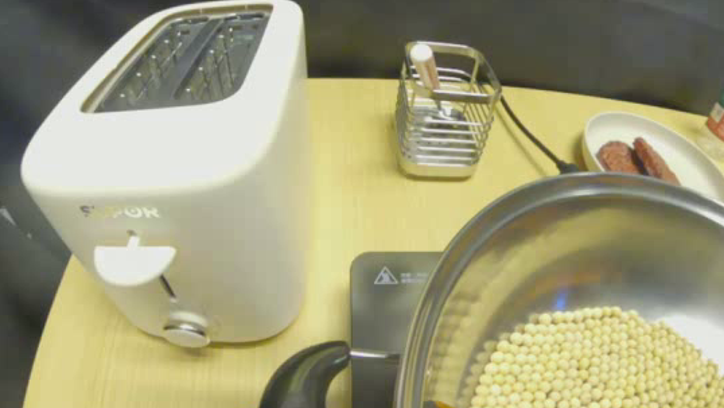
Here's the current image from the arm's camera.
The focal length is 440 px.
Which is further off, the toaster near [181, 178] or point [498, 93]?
Point [498, 93]
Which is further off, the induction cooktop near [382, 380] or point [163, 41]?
Point [163, 41]
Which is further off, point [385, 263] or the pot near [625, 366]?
Point [385, 263]
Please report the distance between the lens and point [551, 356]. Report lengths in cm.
20.4 cm
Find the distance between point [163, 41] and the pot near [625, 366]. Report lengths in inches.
14.5 in
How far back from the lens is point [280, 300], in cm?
24.9 cm
